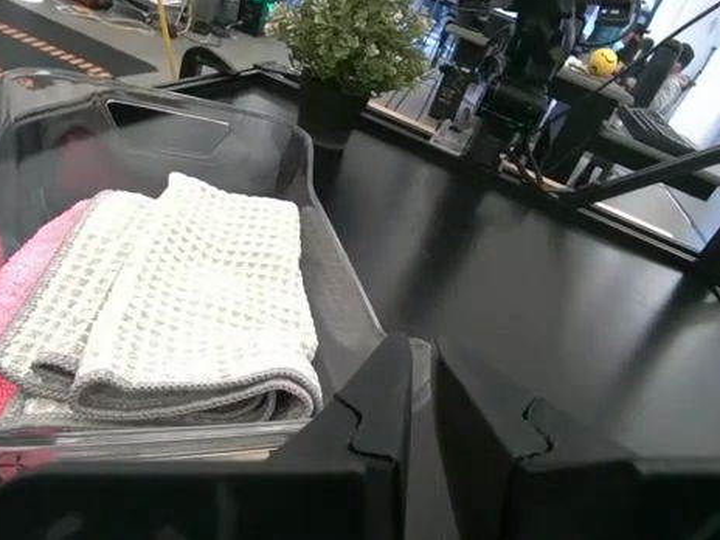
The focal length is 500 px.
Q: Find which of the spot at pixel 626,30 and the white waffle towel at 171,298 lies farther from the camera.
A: That's the spot at pixel 626,30.
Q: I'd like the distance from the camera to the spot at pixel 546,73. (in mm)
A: 633 mm.
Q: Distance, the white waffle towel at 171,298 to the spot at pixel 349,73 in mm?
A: They're about 379 mm apart.
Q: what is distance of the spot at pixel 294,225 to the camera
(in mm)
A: 309 mm.
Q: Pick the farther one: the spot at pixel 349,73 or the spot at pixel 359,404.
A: The spot at pixel 349,73, by depth.
